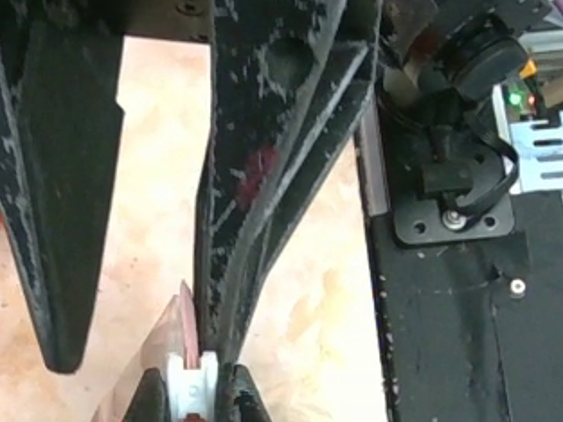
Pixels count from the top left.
<question>what depth is point (420, 336) at
A) 118.7 centimetres
B) 73.3 centimetres
C) 192.2 centimetres
D) 45.3 centimetres</question>
<answer>D) 45.3 centimetres</answer>
<question>Camera-to-point (33, 2) range?
A) 13.3 centimetres
B) 4.5 centimetres
C) 9.3 centimetres
D) 6.5 centimetres</question>
<answer>A) 13.3 centimetres</answer>
<question>I want the one farther from the camera, point (0, 49) or point (283, 365).
A) point (283, 365)
B) point (0, 49)</question>
<answer>A) point (283, 365)</answer>
<question>What's the z-distance of point (166, 88) from the camera?
A) 51.0 centimetres
B) 100.7 centimetres</question>
<answer>A) 51.0 centimetres</answer>
<question>depth of point (328, 316)
A) 32.7 centimetres
B) 23.3 centimetres
C) 64.4 centimetres
D) 45.9 centimetres</question>
<answer>D) 45.9 centimetres</answer>
